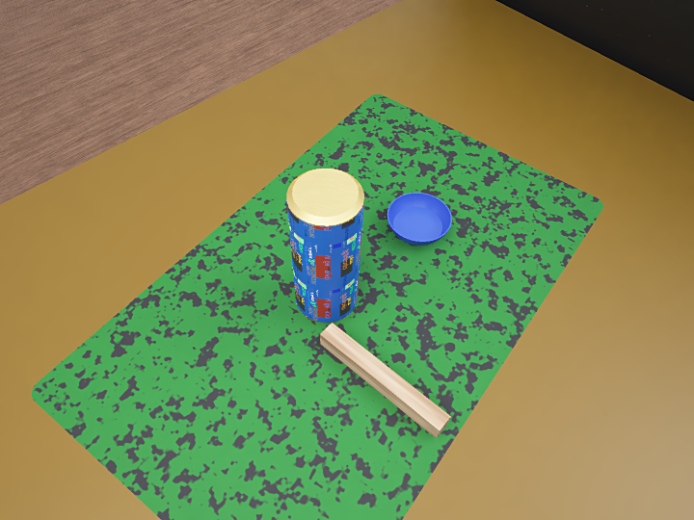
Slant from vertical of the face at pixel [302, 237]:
0°
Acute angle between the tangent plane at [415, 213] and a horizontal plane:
0°
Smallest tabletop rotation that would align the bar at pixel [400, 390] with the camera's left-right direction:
41°
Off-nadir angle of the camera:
36°
